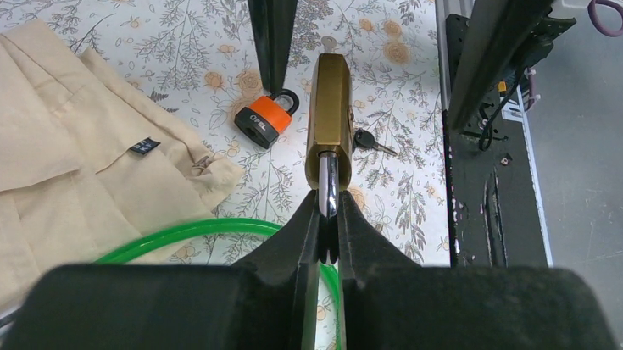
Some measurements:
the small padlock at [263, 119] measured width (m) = 0.042
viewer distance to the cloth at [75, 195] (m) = 0.265
